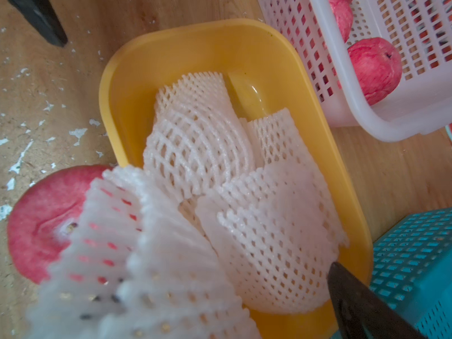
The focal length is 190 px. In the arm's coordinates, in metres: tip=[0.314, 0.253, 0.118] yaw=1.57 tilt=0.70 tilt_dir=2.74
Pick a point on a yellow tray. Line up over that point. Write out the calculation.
Yellow tray: at (239, 47)
Where the gripper would land: (219, 252)
Error right in the picture ≈ 0.021 m
Error up in the picture ≈ 0.174 m
Picture right, in the arm's axes = (cos(yaw), sin(yaw)) = (cos(1.57), sin(1.57)) = (0.001, 1.000)
Picture up, in the arm's axes = (-sin(yaw), cos(yaw)) = (-1.000, 0.001)
Move = error right * picture right + error up * picture up = 0.021 * (0.001, 1.000) + 0.174 * (-1.000, 0.001) = (-0.174, 0.021) m
Target = tip + move = (0.314, 0.253) + (-0.174, 0.021) = (0.140, 0.274) m
Distance to move = sqrt((-0.174)^2 + 0.021^2) = 0.175 m
Lined up already (within 0.02 m)? 0.175 >= 0.02, so no
